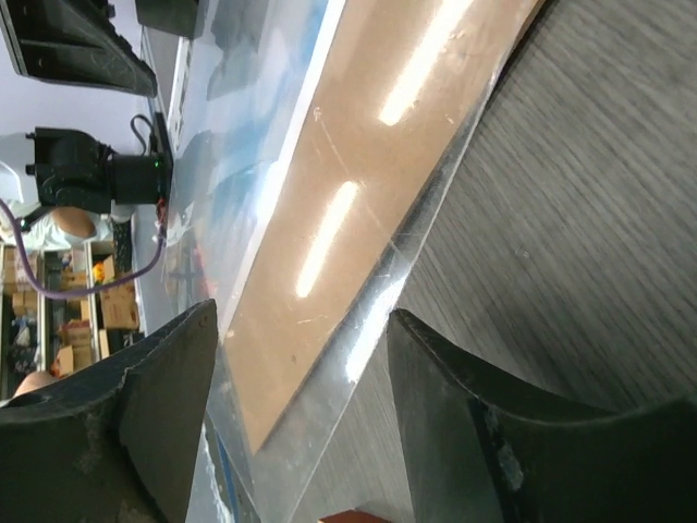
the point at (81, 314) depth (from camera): 3.870 m.
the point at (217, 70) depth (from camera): 0.359 m.
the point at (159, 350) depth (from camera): 0.098 m.
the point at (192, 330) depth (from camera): 0.116 m.
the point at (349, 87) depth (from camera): 0.195 m.
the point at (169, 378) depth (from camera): 0.098 m.
